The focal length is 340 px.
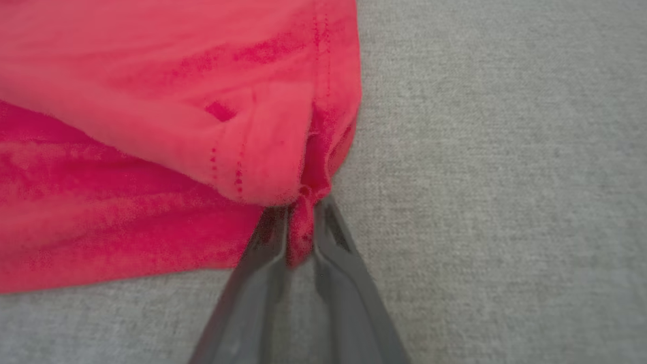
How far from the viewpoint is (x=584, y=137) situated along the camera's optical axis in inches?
4.63

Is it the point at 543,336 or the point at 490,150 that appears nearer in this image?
the point at 543,336

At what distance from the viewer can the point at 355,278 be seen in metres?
0.07

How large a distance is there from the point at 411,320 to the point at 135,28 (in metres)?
0.18

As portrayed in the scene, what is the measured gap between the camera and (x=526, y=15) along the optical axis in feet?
0.55

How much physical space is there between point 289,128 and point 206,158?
2.5 centimetres

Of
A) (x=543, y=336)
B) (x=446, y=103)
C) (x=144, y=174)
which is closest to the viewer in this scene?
(x=543, y=336)

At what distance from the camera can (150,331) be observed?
0.09 meters

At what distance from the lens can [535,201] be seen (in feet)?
0.34

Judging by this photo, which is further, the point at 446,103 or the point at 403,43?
the point at 403,43

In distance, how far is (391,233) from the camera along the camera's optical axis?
101 mm

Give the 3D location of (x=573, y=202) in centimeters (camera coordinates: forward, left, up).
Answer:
(10.3, -7.7, -0.6)

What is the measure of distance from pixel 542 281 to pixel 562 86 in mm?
86

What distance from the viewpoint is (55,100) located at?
113mm

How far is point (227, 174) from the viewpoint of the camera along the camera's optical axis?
8.6cm

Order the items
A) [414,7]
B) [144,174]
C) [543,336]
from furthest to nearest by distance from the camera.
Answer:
1. [414,7]
2. [144,174]
3. [543,336]

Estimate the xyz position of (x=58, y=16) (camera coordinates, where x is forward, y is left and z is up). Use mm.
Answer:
(179, 147, 92)

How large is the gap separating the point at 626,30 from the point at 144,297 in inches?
9.08

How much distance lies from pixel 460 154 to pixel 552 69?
0.07m

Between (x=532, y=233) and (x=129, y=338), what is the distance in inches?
4.66

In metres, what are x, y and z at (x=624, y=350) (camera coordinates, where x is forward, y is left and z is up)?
(0.079, -0.074, -0.041)

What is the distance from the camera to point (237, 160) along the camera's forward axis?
0.09m

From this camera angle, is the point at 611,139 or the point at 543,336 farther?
the point at 611,139
